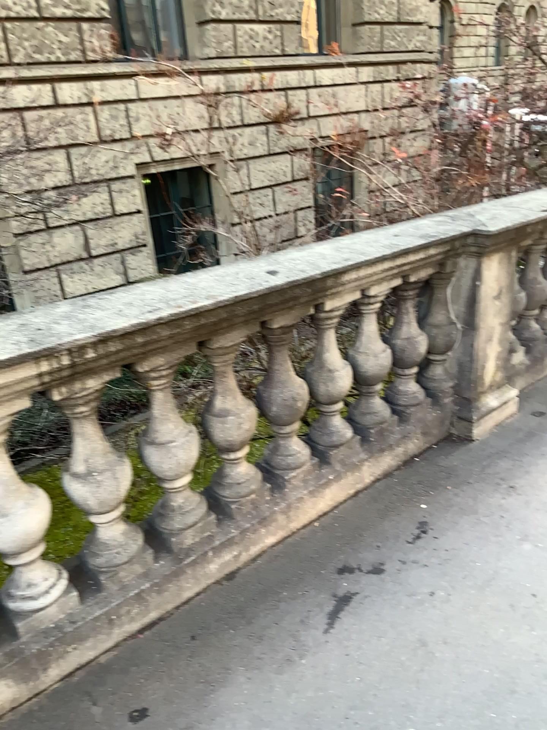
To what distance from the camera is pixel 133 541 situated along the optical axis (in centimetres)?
193

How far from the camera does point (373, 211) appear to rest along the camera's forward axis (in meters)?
2.97

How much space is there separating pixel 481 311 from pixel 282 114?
130 cm

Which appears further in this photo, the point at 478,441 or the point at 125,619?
the point at 478,441

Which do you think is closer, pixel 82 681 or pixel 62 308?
pixel 62 308

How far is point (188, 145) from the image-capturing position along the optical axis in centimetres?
257

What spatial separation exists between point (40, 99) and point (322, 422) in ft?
5.22

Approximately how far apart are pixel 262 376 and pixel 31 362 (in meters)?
0.97

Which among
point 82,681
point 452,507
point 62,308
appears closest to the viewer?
point 62,308

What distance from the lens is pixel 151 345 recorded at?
5.63 ft

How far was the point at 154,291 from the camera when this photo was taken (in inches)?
69.8

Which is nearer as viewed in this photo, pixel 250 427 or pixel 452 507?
pixel 250 427

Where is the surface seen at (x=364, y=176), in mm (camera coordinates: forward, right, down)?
(2881, 442, -861)

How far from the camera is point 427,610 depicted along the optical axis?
1.98 m

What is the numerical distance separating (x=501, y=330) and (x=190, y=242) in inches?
69.1

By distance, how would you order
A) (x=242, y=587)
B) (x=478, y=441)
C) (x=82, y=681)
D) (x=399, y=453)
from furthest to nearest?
(x=478, y=441)
(x=399, y=453)
(x=242, y=587)
(x=82, y=681)

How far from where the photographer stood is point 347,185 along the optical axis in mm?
3205

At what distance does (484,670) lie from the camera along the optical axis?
1.76 meters

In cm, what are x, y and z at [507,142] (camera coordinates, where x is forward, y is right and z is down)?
(365, 142, -130)

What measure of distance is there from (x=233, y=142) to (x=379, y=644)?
205 cm

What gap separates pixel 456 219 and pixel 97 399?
1.76m

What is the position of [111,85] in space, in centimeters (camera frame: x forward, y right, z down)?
(223, -60, -100)

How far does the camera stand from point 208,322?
1.82 m
